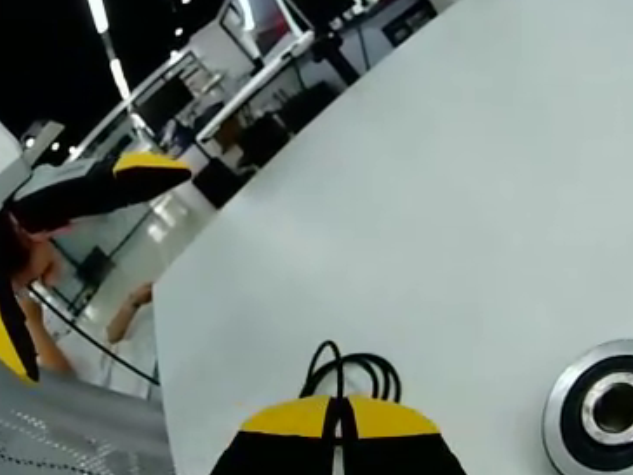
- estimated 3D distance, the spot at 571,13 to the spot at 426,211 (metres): 0.311
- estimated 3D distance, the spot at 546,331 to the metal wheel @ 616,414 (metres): 0.050
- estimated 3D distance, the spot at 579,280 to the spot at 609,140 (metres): 0.089
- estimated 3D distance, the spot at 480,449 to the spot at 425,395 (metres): 0.033
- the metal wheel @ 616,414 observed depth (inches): 2.3
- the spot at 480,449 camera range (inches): 3.7
